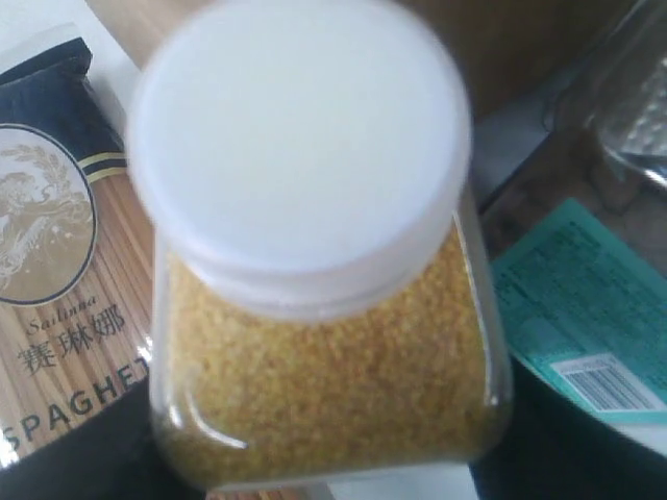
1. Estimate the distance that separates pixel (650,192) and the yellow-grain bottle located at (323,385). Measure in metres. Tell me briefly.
Roughly 0.078m in a straight line.
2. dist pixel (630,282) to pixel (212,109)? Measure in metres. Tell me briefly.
That's roughly 0.101m.
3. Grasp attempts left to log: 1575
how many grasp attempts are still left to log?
There are 1575 grasp attempts left to log.
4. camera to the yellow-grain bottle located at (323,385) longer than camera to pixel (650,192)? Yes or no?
No
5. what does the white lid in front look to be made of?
Plastic, by the look of it
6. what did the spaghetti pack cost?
Can't tell from the photo
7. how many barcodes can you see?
One
